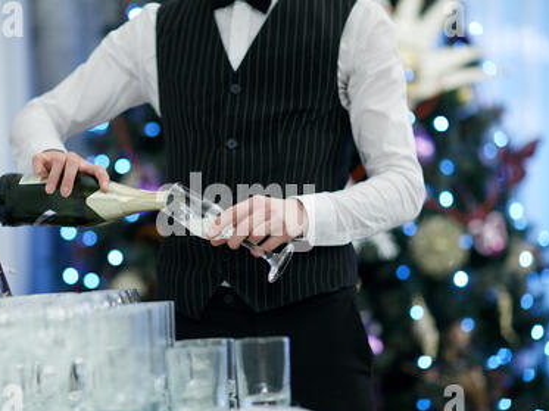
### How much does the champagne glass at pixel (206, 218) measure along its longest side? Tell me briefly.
I'd guess 0.22 m.

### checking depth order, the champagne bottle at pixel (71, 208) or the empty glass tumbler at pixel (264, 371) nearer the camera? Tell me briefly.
It's the empty glass tumbler.

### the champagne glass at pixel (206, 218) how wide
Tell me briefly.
Approximately 0.05 m.

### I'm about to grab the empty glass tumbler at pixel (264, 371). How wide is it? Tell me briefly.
About 0.07 m, judging by the image.

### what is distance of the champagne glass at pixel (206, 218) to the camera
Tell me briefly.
Around 2.28 m.

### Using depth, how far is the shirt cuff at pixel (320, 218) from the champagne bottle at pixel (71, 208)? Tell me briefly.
0.42 m

